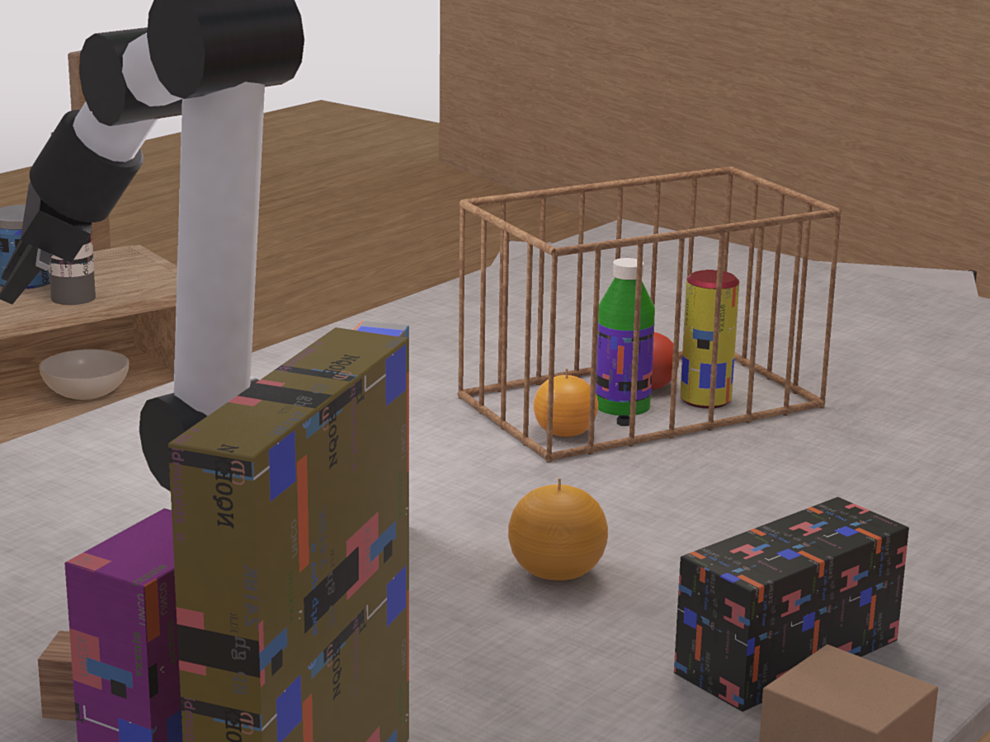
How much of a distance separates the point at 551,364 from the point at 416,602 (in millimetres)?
321

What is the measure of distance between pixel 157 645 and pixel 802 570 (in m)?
0.46

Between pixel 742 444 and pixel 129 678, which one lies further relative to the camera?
pixel 742 444

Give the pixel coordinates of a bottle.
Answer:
(622, 343)

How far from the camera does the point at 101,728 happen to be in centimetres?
119.6

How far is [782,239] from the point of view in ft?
17.03

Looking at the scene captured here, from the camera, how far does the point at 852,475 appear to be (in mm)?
1720

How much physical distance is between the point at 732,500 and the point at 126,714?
2.190 ft

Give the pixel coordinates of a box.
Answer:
(298, 551)

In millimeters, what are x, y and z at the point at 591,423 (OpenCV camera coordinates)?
(91, 50, 1745)

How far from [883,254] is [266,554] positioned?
13.282 feet

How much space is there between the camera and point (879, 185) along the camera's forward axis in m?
4.85

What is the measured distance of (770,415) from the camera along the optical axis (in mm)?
1847

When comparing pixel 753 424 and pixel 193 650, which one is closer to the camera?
pixel 193 650

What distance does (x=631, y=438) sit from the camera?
177.3 centimetres

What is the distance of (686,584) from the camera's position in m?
1.34

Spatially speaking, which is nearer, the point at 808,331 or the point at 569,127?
the point at 808,331

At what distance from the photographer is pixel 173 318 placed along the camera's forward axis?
2.67 meters

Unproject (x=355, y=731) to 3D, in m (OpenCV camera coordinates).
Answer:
(-0.089, 0.232, 1.183)
